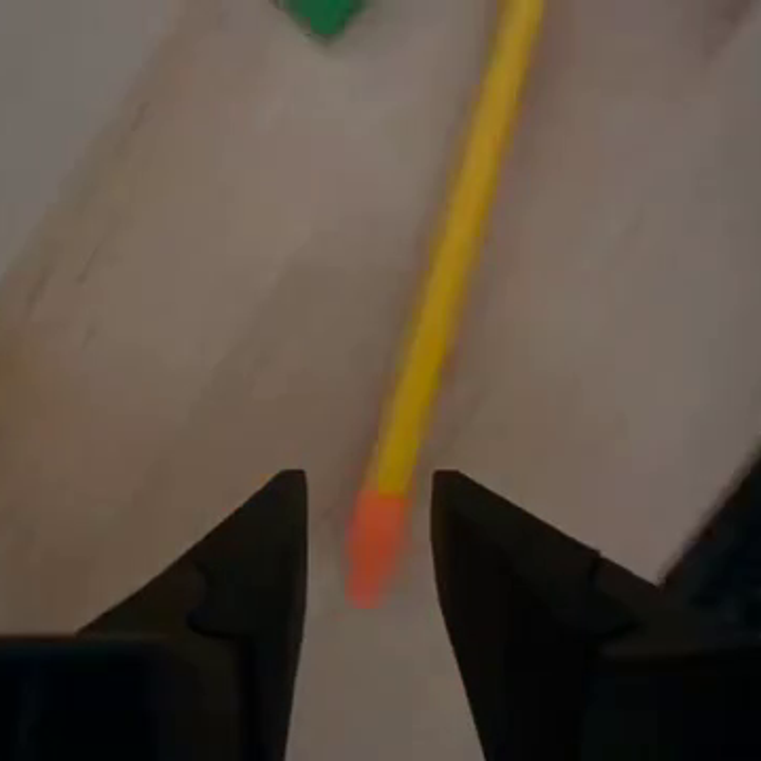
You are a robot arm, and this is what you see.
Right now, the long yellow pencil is 3.8 centimeters from the gripper tips.
